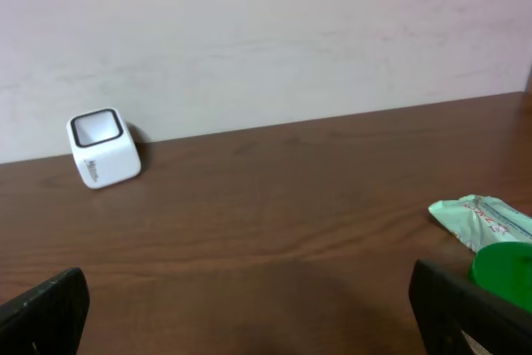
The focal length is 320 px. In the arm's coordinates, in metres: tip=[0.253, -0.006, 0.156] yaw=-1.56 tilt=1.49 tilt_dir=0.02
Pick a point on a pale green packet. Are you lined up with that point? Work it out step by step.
Pale green packet: at (493, 222)
Spot straight below the gripper: below the image
Gap right in the image: about 0.210 m
Gap up in the image: about 0.167 m
Image right, in the arm's axes = (cos(yaw), sin(yaw)) = (cos(-1.56), sin(-1.56)) = (0.011, -1.000)
Image up, in the arm's axes = (-sin(yaw), cos(yaw)) = (1.000, 0.011)
Move = gap right * image right + gap up * image up = 0.210 * (0.011, -1.000) + 0.167 * (1.000, 0.011) = (0.169, -0.208) m
New position = tip + move = (0.253, -0.006) + (0.169, -0.208) = (0.422, -0.214) m
Distance to move = sqrt(0.169^2 + (-0.208)^2) = 0.268 m
Lined up (within 0.02 m)? 0.268 >= 0.02, so no
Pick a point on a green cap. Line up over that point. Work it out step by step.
Green cap: at (521, 276)
Spot straight below the gripper: below the image
Gap right in the image: about 0.151 m
Gap up in the image: about 0.068 m
Image right, in the arm's axes = (cos(yaw), sin(yaw)) = (cos(-1.56), sin(-1.56)) = (0.011, -1.000)
Image up, in the arm's axes = (-sin(yaw), cos(yaw)) = (1.000, 0.011)
Move = gap right * image right + gap up * image up = 0.151 * (0.011, -1.000) + 0.068 * (1.000, 0.011) = (0.070, -0.150) m
New position = tip + move = (0.253, -0.006) + (0.070, -0.150) = (0.323, -0.156) m
Distance to move = sqrt(0.070^2 + (-0.150)^2) = 0.166 m
Already lined up (within 0.02 m)? 0.166 >= 0.02, so no
